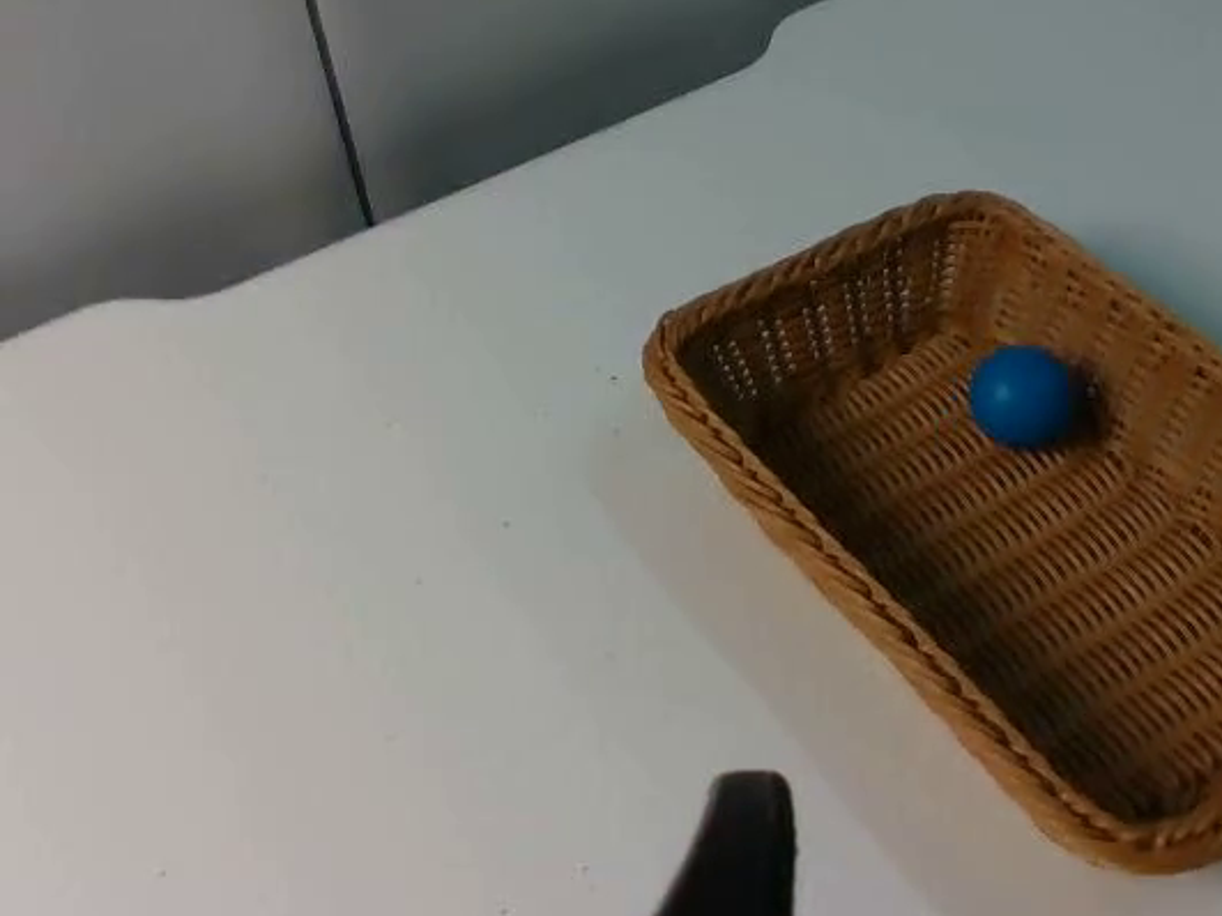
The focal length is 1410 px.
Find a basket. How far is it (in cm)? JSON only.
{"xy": [811, 537], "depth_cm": 52.4}
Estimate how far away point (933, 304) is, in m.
0.664
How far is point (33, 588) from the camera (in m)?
0.582
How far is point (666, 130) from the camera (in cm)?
79.4
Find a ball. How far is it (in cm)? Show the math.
Location: (1025, 394)
Edge pixels: (970, 397), (1078, 397)
Apparent size = 1078 - 970 = 108 px
Real size: about 4.5 cm
Distance = focal length * real size / apparent size = 1410 * 4.5 / 108 = 58.8 cm
